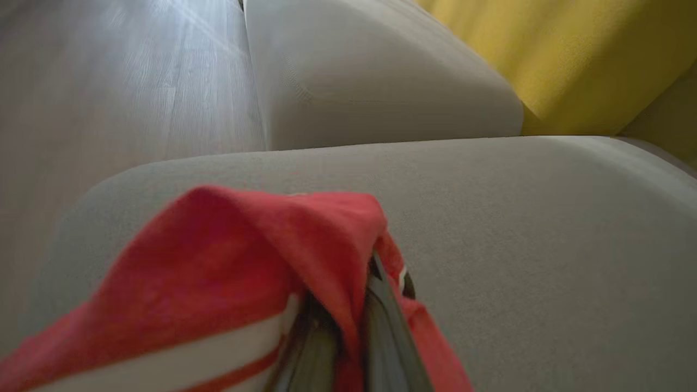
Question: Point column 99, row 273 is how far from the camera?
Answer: Point column 99, row 273 appears at a camera distance of 0.21 metres.

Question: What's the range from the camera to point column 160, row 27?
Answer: By my estimate, point column 160, row 27 is 1.32 metres from the camera.

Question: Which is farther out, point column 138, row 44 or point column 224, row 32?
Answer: Of point column 138, row 44 and point column 224, row 32, the camera is farther from point column 224, row 32.

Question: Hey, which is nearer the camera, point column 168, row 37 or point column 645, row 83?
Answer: Of point column 168, row 37 and point column 645, row 83, the camera is closer to point column 645, row 83.

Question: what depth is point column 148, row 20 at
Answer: The picture puts point column 148, row 20 at a depth of 1.36 metres.

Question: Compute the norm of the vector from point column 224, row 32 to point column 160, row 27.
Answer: Measured in 3D, the distance from point column 224, row 32 to point column 160, row 27 is 0.30 metres.

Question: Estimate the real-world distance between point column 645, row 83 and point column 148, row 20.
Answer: A string stretched from point column 645, row 83 to point column 148, row 20 would measure 1.94 metres.

